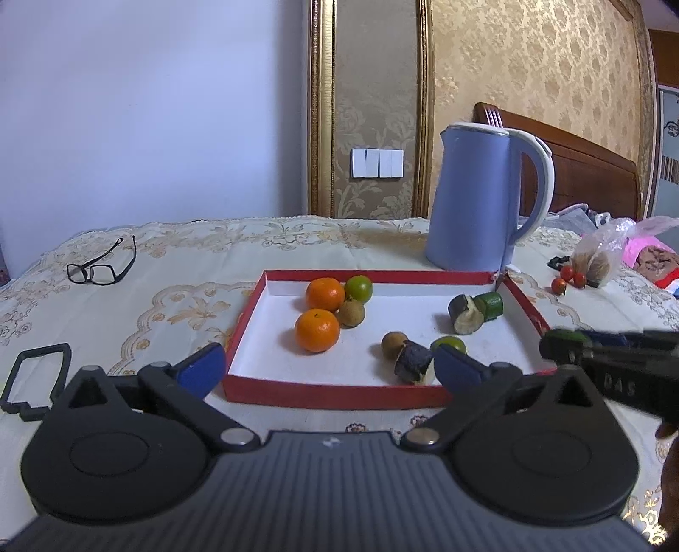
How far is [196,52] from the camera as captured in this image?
73.3cm

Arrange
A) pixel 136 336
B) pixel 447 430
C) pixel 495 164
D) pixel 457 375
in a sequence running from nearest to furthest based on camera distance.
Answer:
1. pixel 447 430
2. pixel 457 375
3. pixel 136 336
4. pixel 495 164

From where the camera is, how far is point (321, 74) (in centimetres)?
76.6

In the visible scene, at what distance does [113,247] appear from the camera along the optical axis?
20.45 inches

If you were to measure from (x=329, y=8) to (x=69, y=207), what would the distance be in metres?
1.04

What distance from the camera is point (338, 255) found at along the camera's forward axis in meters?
0.52

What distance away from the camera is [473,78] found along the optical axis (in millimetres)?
944

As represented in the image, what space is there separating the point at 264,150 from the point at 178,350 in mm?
769

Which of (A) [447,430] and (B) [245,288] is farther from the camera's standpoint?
(B) [245,288]

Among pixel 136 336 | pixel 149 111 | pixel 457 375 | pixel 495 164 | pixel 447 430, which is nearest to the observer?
pixel 447 430

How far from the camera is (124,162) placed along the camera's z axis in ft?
2.65

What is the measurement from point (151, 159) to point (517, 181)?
0.96m

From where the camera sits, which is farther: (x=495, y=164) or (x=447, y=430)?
(x=495, y=164)

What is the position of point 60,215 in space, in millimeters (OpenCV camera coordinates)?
(-937, -184, 788)

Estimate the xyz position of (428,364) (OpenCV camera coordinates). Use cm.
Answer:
(8.1, 7.9, 24.5)

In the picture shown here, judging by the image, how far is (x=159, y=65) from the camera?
717 mm

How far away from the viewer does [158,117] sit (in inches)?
30.96

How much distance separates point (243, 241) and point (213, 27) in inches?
28.79

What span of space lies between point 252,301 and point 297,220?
0.39m

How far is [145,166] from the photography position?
32.76 inches

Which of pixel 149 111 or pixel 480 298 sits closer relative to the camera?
pixel 480 298

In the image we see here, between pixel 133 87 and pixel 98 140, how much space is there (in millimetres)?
203

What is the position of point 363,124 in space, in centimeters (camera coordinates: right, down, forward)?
(9.8, -43.0, 87.6)
